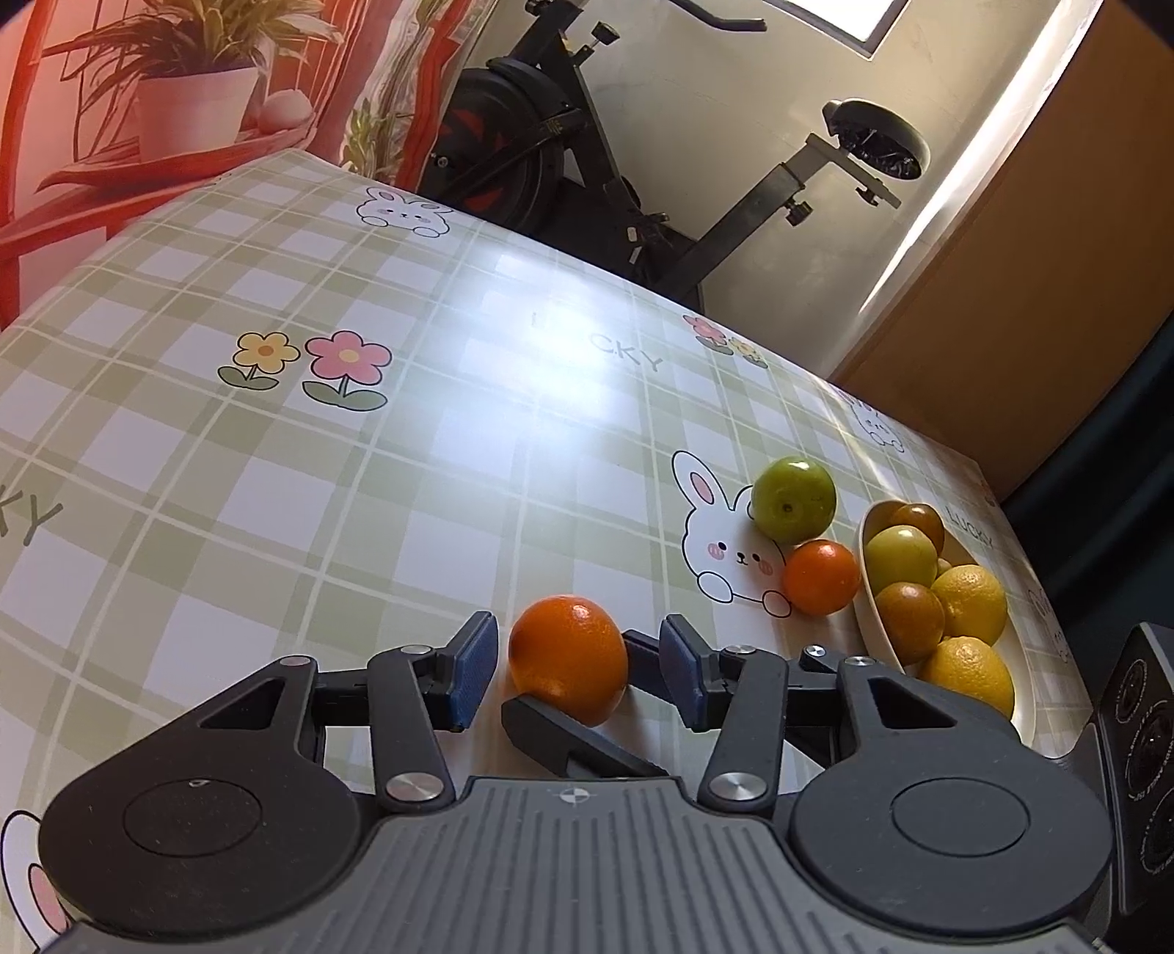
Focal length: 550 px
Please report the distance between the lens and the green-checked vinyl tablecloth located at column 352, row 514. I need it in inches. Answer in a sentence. Looking through the camera, the green-checked vinyl tablecloth located at column 352, row 514 is about 7.0 in away.
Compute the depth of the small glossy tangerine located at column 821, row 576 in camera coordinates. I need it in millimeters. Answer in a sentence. From the lens, the small glossy tangerine located at column 821, row 576 is about 226 mm away.
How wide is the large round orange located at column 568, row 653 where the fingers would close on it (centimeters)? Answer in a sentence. Width-wise, the large round orange located at column 568, row 653 comes in at 3.4 cm.
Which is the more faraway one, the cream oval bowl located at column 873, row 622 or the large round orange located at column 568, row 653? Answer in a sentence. Of the cream oval bowl located at column 873, row 622 and the large round orange located at column 568, row 653, the one farther from the camera is the cream oval bowl.
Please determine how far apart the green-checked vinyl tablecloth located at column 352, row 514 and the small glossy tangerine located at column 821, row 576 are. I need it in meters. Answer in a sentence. Measured point to point, the green-checked vinyl tablecloth located at column 352, row 514 and the small glossy tangerine located at column 821, row 576 are 0.193 m apart.
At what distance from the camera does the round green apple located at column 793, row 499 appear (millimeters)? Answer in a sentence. Seen from the camera, the round green apple located at column 793, row 499 lies at a depth of 245 mm.
